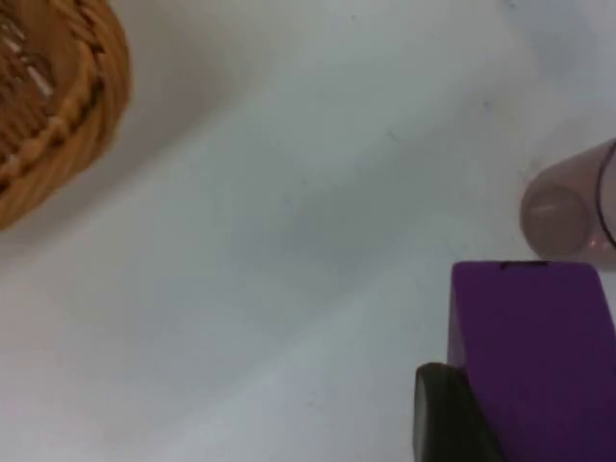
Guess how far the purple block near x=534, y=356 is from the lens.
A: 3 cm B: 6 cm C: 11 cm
C
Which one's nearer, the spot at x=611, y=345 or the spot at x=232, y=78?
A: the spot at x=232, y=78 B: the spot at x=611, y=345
B
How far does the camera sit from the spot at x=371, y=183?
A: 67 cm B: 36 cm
B
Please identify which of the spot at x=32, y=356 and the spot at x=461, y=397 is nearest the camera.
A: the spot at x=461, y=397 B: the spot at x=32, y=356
A
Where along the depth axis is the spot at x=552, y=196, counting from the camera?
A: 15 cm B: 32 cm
B
